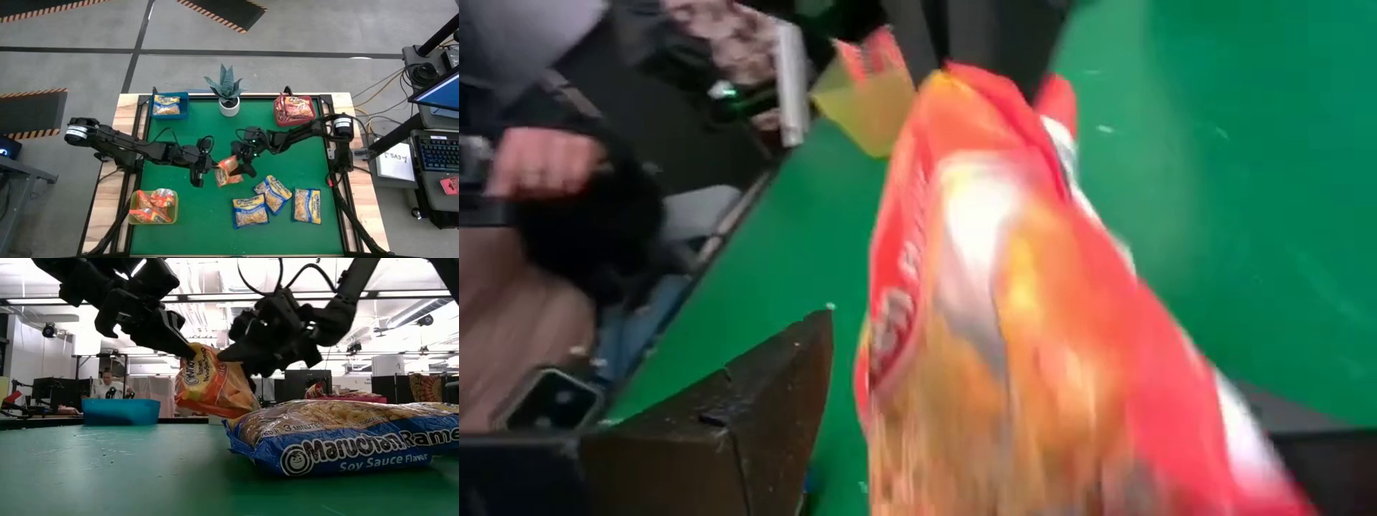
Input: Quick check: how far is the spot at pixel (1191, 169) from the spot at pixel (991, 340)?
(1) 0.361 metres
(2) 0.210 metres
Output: (2)
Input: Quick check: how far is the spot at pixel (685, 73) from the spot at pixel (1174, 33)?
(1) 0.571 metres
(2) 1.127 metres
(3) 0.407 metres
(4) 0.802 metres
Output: (1)
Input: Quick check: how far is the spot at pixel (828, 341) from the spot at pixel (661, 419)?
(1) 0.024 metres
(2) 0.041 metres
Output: (2)
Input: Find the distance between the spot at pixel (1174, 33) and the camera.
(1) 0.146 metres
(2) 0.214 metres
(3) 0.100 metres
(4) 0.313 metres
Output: (4)
